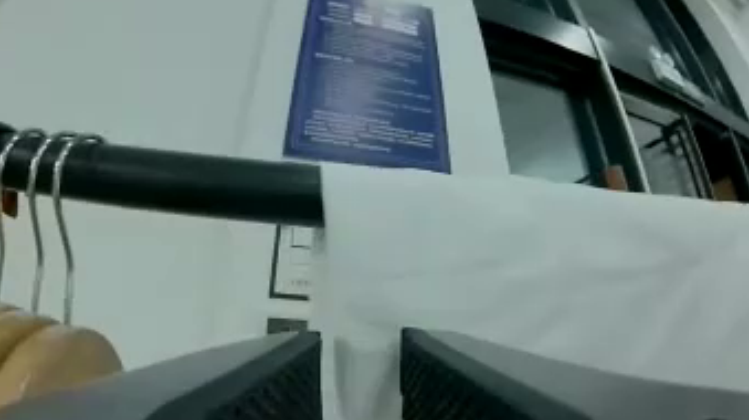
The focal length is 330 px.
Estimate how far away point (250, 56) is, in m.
0.595
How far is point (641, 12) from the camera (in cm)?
251.2
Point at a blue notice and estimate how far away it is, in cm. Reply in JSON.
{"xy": [365, 102], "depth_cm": 60.8}
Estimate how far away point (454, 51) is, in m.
0.736
